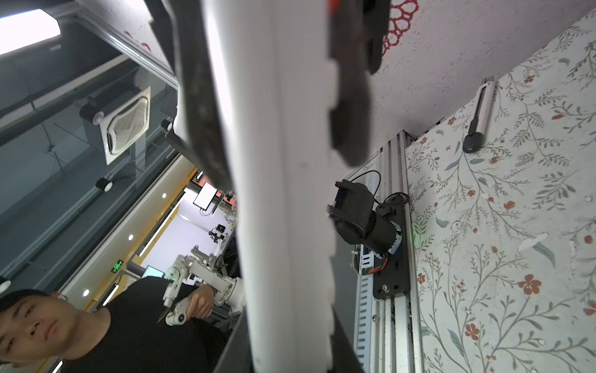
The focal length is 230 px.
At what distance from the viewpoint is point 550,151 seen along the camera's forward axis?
0.301m

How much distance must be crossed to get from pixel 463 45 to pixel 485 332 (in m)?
0.488

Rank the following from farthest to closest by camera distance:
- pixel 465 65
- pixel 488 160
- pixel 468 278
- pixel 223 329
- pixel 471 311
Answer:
pixel 223 329, pixel 465 65, pixel 488 160, pixel 468 278, pixel 471 311

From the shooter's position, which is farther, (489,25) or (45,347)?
(45,347)

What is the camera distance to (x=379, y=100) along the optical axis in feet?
1.961

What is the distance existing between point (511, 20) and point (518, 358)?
1.707ft

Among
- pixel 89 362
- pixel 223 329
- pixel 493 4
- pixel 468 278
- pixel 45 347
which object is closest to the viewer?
pixel 468 278

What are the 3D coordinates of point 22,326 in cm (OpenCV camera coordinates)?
(-70.8, 33.7, 56.8)

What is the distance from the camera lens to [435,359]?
0.963 feet

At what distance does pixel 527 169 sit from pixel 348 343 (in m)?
0.380

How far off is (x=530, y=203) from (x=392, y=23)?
397 millimetres

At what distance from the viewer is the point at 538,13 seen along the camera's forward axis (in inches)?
16.59

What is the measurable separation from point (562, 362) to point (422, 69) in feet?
1.652

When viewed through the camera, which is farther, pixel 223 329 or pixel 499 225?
pixel 223 329

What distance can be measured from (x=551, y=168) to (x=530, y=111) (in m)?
0.107

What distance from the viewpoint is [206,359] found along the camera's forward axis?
0.737m

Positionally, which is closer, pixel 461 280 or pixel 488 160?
pixel 461 280

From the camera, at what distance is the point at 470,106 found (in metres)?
0.461

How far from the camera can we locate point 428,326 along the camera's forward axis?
320 mm

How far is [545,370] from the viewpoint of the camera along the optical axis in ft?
0.710

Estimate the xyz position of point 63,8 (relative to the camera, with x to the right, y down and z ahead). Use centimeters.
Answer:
(-61.8, -43.7, 57.3)

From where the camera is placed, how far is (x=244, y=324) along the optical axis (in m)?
0.074

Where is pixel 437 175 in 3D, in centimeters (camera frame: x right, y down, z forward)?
(26.2, -2.1, 44.5)
